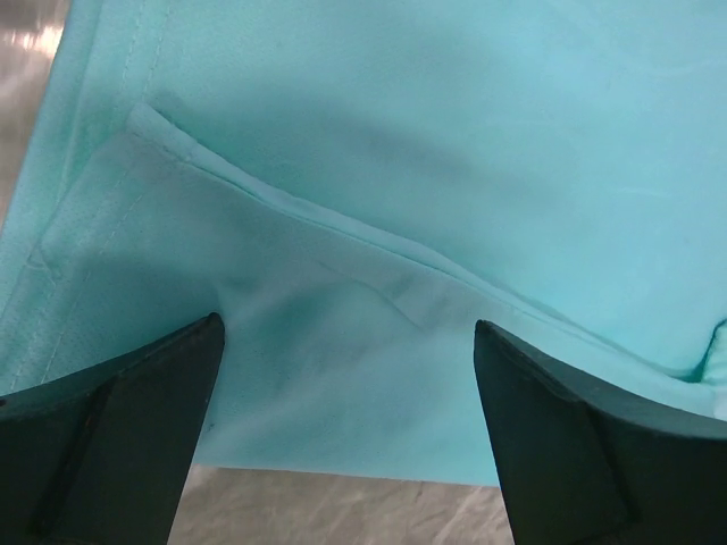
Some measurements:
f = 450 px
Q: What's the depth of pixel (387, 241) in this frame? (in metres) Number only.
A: 0.165
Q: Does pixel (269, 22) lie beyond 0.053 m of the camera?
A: yep
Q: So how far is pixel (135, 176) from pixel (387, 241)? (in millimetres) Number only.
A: 85
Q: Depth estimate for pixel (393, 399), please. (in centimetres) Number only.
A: 19.1
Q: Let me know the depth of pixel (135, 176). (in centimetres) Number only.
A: 12.7
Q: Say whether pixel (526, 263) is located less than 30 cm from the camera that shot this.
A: yep
